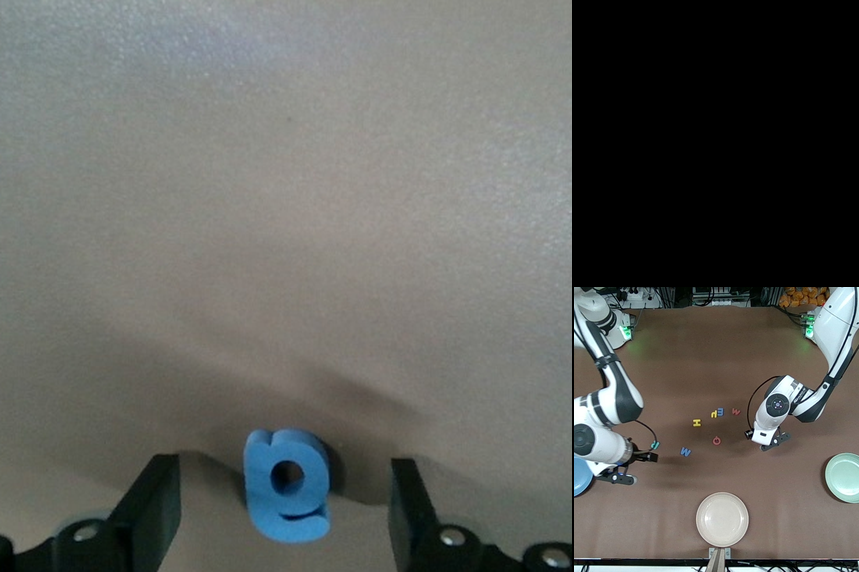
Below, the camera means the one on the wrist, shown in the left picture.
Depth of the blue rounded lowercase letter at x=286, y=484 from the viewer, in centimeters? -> 15.5 centimeters
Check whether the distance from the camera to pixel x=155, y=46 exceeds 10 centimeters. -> Yes
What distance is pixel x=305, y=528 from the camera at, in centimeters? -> 15.2 centimeters
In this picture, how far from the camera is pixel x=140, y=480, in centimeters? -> 14.1 centimeters
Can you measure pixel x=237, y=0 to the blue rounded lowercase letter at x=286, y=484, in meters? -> 0.128 meters
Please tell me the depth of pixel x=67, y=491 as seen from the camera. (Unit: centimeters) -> 16.4 centimeters
